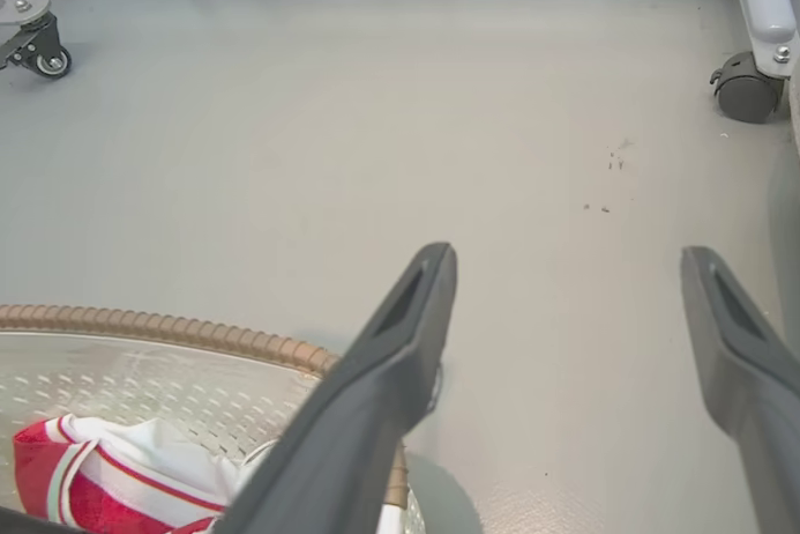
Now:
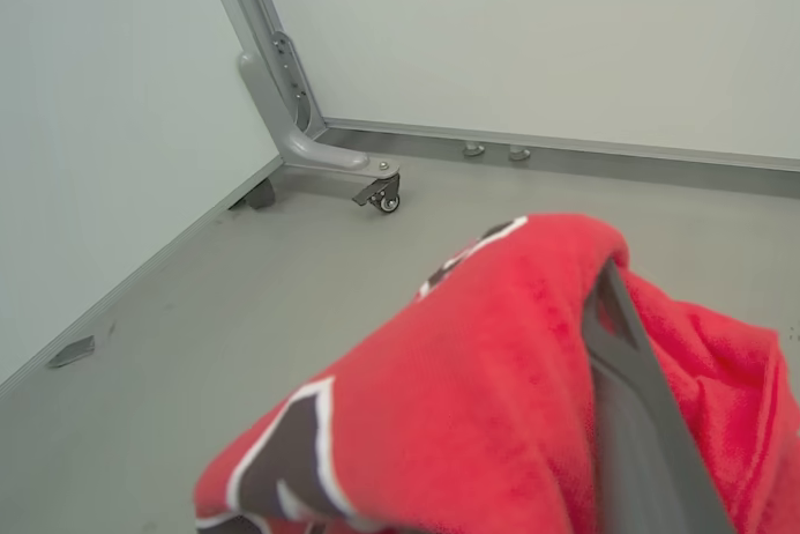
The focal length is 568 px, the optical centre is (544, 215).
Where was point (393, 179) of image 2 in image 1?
[43, 24]
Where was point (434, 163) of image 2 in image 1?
[131, 1]
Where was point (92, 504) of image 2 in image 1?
out of view
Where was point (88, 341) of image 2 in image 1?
out of view
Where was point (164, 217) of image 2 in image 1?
out of view
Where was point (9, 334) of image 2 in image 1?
out of view
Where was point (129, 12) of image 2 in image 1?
out of view
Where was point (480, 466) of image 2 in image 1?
out of view
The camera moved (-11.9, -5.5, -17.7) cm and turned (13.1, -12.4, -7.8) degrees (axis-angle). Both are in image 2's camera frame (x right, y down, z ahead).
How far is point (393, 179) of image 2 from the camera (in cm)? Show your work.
Match in image 1: (43, 24)
Lens distortion: too large to triangulate
Depth by eye ≈ 87.8 cm
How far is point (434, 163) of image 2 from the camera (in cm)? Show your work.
Match in image 1: (131, 1)
Lens distortion: too large to triangulate
Depth by eye ≈ 100.9 cm
